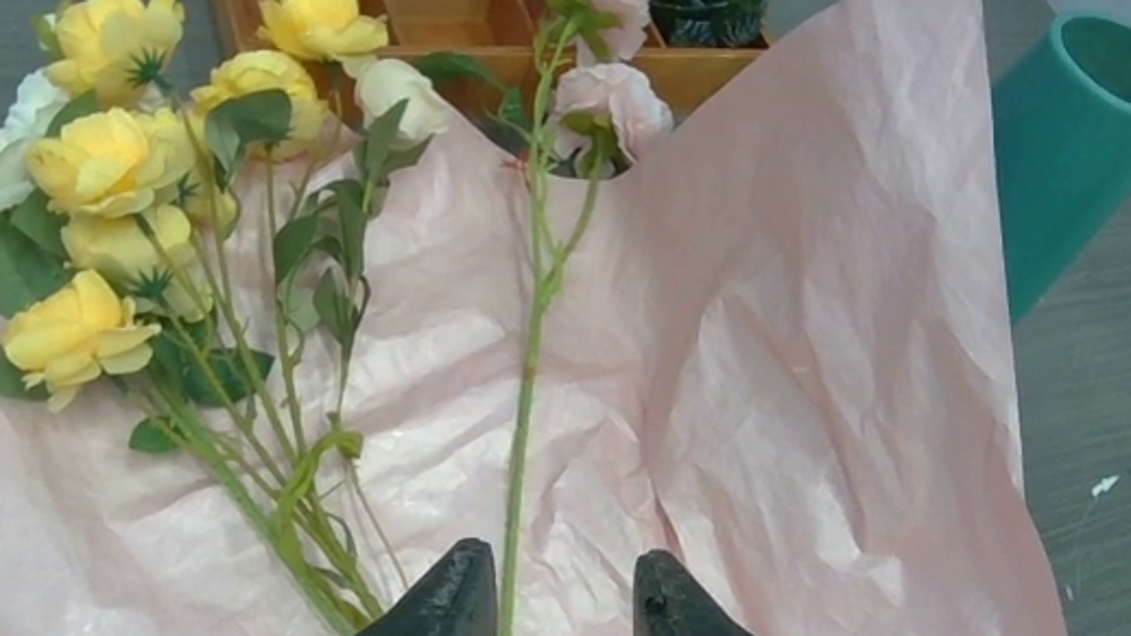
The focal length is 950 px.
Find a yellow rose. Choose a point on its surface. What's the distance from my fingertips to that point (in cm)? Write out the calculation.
Where the fingertips would meet: pixel (558, 574), depth ≈ 14.9 cm
Yellow rose: pixel (75, 339), depth ≈ 37.6 cm
Forward = object depth - fingertip depth = 37.6 - 14.9 = 22.7 cm
Right of the fingertips ≈ -19.7 cm
Down from the fingertips ≈ -6.6 cm
Straight-line distance = sqrt(forward^2 + right^2 + down^2) = sqrt(22.7^2 + (-19.7)^2 + (-6.6)^2) = 30.8 cm
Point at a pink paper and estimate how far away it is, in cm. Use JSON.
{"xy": [776, 409], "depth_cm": 42.1}
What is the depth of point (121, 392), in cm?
41.5
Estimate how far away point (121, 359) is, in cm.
38.6
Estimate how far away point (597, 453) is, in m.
0.471
